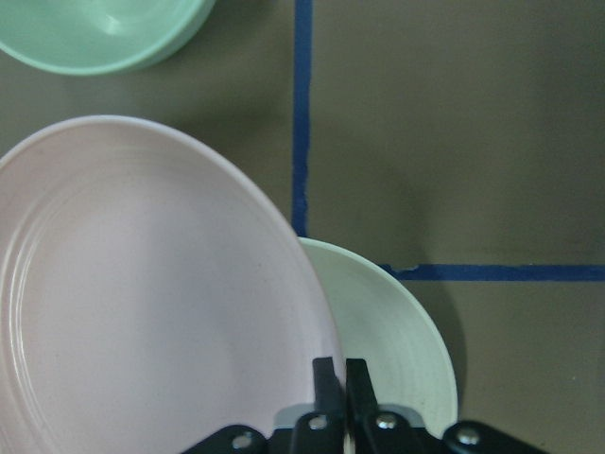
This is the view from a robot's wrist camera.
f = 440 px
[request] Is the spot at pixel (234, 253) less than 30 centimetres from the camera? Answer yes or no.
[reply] yes
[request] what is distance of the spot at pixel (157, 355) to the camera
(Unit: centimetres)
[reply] 18.1 centimetres
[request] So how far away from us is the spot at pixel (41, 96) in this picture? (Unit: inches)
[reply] 10.2 inches
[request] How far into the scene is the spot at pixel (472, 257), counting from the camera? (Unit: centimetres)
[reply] 25.8 centimetres
